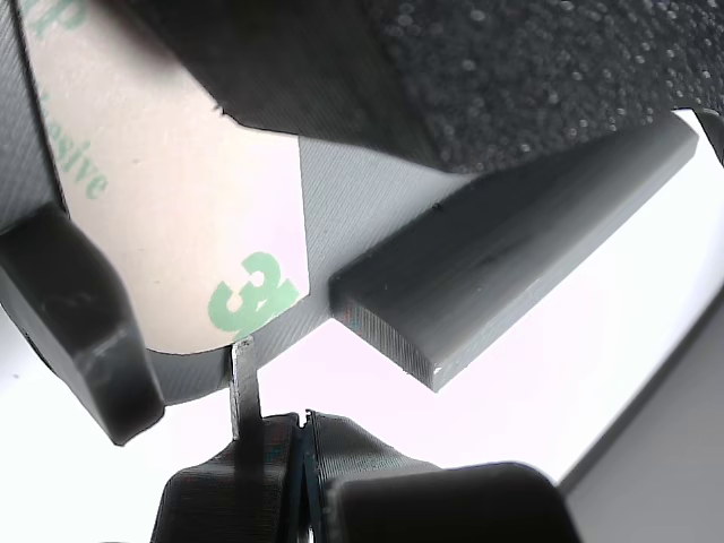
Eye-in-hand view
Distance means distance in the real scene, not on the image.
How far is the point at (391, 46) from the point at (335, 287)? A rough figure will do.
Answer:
7 cm
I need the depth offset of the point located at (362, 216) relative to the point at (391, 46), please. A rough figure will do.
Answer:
7 cm
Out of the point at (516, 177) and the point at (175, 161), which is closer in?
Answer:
the point at (175, 161)
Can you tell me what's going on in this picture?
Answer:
A close-up shows dark gripper jaws with a thin metal strip at the edge of a pale adhesive piece with green print, which sits on a dark grey part over a white surface.
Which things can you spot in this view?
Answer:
A dark grey ridged part, a pale adhesive piece with green print, a thin metal strip, dark gripper jaws and a bright white surface.
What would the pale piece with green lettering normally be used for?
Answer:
Sticking things together
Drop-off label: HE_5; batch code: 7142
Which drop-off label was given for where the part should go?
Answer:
HE_5
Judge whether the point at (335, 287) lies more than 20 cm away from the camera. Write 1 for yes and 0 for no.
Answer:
0
